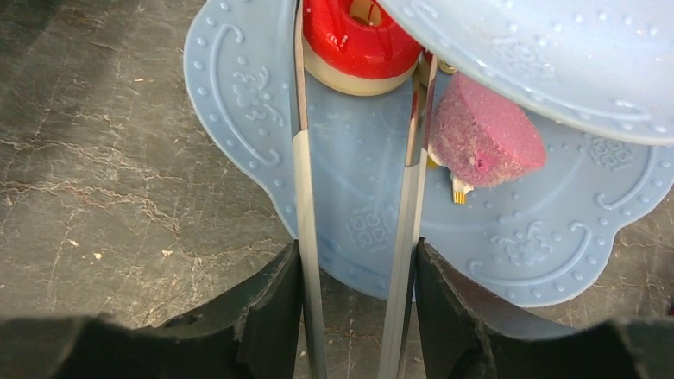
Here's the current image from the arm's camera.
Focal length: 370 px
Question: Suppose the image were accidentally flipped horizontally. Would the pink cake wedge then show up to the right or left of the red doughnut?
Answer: left

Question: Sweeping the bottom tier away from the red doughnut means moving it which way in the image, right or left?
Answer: right

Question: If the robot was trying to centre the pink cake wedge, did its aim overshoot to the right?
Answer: no

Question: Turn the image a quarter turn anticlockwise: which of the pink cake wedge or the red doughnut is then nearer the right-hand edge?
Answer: the pink cake wedge

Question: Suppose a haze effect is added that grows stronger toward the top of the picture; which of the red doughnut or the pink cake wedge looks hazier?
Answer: the red doughnut

